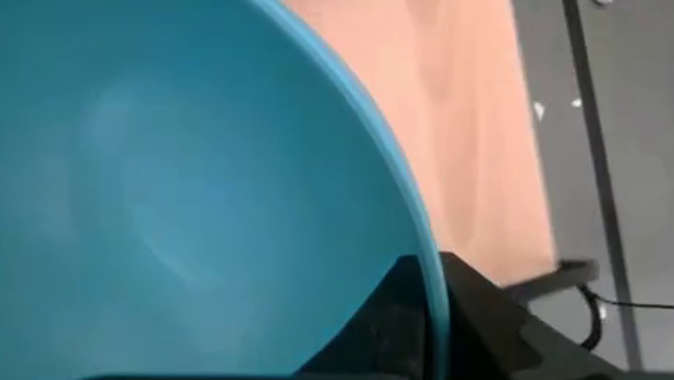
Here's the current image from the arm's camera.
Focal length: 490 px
A straight line from the surface at (151,68) to the surface at (212,249) would be 5.2 cm long.
The surface at (151,68) lies at roughly 12.8 cm from the camera.
The nearer to the camera, of the surface at (277,188) and the surface at (658,256), is the surface at (277,188).
The estimated depth of the surface at (649,320) from the camera is 164.4 cm.
The segment joining the surface at (649,320) and the surface at (330,224) has a length of 193.3 cm.
